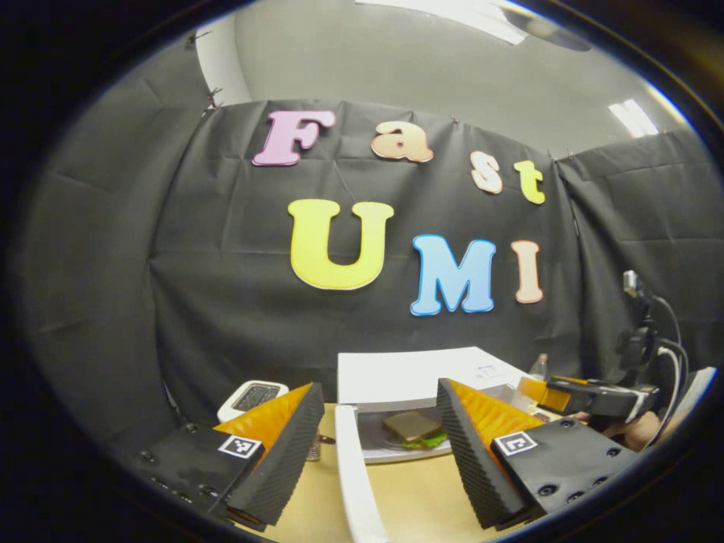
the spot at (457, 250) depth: 855 mm.
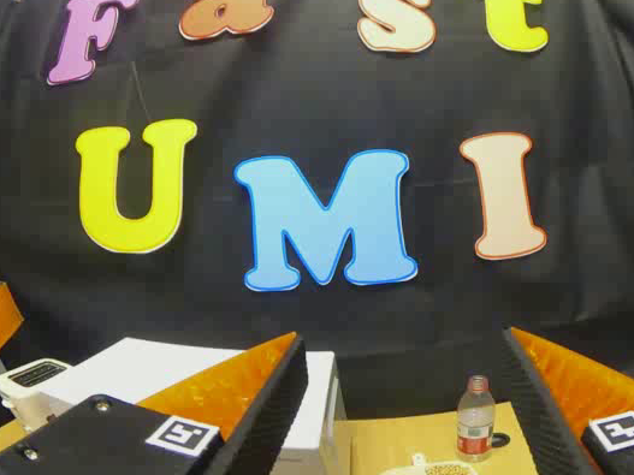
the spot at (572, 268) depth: 711 mm.
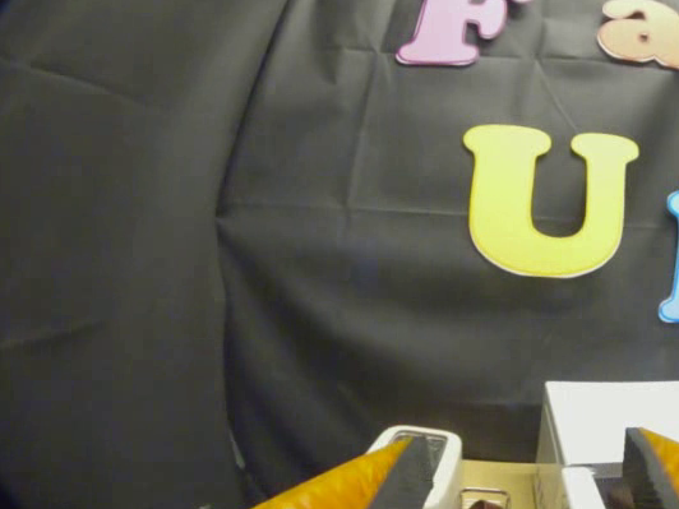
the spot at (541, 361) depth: 679 mm.
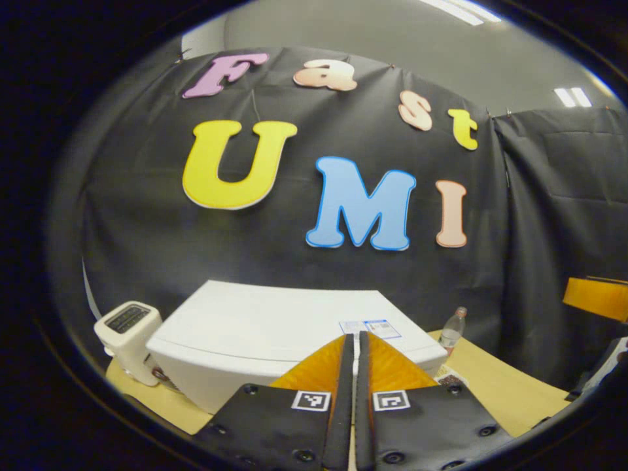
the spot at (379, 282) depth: 644 mm.
